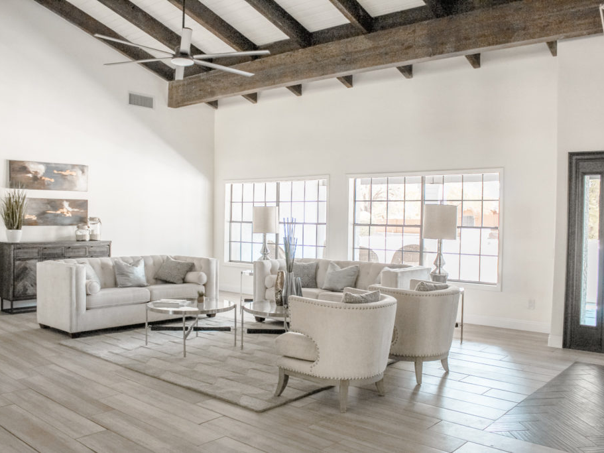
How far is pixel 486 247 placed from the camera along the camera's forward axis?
7.33 m

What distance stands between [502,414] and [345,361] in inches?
47.6

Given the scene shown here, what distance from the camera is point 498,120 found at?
711cm

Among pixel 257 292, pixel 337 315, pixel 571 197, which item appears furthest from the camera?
pixel 257 292

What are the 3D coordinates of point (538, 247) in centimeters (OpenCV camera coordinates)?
(299, 26, 681)

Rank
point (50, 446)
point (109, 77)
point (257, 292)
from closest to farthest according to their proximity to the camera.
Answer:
1. point (50, 446)
2. point (257, 292)
3. point (109, 77)

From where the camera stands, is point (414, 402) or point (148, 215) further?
point (148, 215)

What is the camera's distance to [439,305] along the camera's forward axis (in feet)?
15.3

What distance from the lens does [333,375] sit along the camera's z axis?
155 inches

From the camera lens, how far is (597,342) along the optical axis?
229 inches

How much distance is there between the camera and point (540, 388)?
4553 mm

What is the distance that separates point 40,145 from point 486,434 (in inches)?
291

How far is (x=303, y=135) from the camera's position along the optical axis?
9.12 meters

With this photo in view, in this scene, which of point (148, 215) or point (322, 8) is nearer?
point (322, 8)

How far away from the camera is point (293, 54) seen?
302 inches

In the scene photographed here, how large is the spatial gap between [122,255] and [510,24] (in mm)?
6797

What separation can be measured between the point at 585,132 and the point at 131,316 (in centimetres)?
563

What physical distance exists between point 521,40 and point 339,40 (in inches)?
93.6

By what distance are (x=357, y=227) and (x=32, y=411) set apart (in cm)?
568

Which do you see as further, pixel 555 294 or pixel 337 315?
pixel 555 294

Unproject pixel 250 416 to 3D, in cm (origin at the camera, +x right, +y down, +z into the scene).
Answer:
(-36, 134, 378)

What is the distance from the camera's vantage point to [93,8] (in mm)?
8353

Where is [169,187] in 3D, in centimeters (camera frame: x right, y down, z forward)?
(-244, -72, 985)
